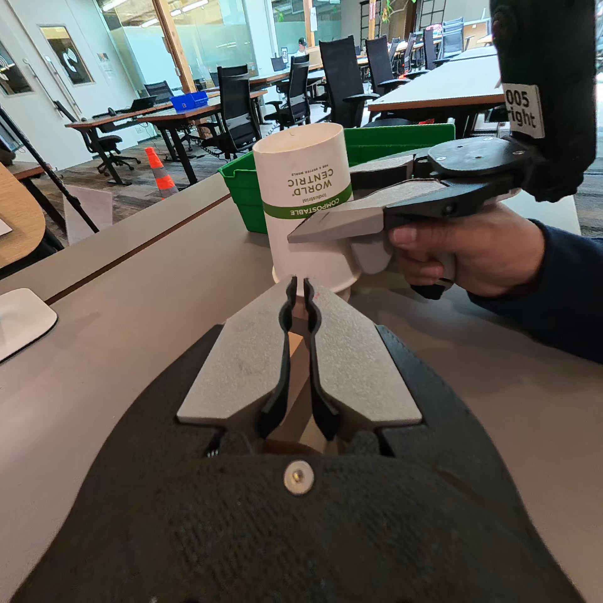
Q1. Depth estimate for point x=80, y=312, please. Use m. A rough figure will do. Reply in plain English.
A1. The camera is 0.33 m from point x=80, y=312.

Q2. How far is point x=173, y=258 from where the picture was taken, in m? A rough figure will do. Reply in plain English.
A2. I'd estimate 0.40 m.

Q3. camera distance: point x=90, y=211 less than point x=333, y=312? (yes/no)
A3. No

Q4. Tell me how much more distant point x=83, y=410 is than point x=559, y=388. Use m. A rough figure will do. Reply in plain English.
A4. Approximately 0.04 m.

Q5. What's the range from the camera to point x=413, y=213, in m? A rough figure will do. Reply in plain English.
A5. Around 0.15 m.

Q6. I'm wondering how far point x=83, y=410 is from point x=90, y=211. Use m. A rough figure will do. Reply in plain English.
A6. Straight line: 2.32 m.

